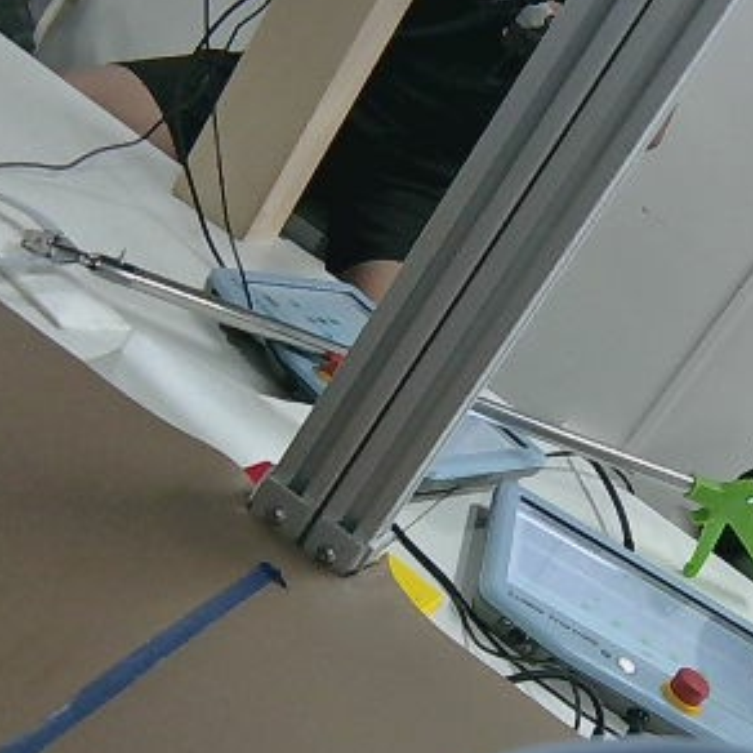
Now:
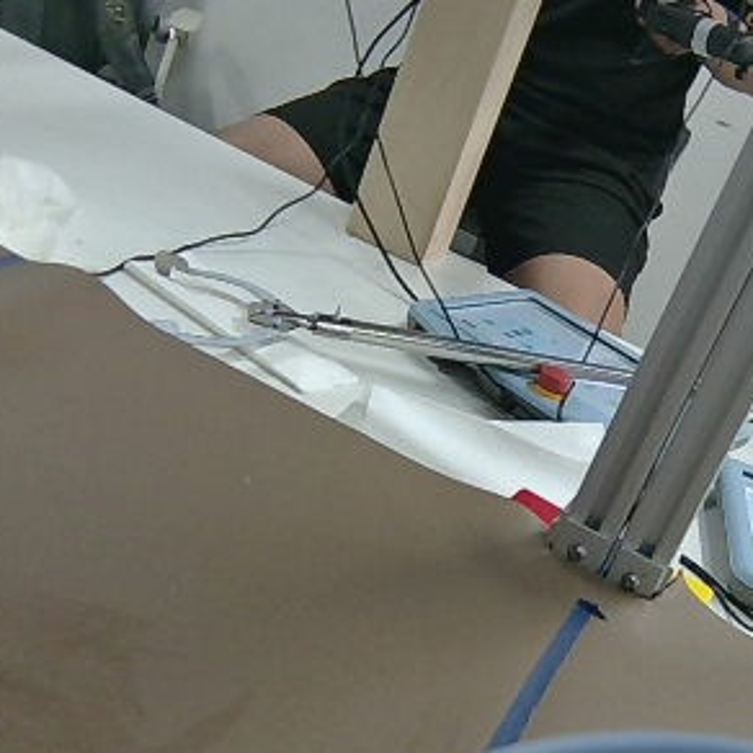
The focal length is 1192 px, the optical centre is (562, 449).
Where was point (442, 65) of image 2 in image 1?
[294, 44]
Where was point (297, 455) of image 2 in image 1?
out of view
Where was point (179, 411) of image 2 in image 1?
out of view
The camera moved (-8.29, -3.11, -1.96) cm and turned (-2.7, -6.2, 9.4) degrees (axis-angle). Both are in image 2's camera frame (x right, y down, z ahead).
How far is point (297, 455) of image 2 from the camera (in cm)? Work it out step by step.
Match in image 1: out of view, so can't triangulate
Depth by eye ~ 64.2 cm
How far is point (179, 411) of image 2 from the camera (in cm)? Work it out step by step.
Match in image 1: out of view, so can't triangulate
Depth by eye ~ 63.4 cm
